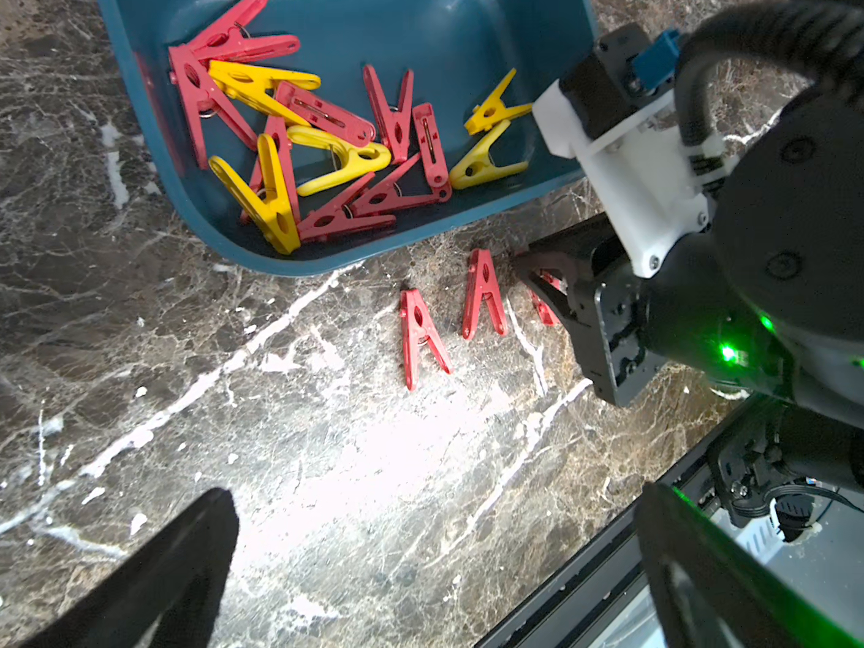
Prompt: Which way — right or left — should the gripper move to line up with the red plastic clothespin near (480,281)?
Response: right

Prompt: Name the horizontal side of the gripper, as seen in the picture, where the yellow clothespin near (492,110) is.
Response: right

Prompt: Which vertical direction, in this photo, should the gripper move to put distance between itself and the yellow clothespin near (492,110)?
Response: down

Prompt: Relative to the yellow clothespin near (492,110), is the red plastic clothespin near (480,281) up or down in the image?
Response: down

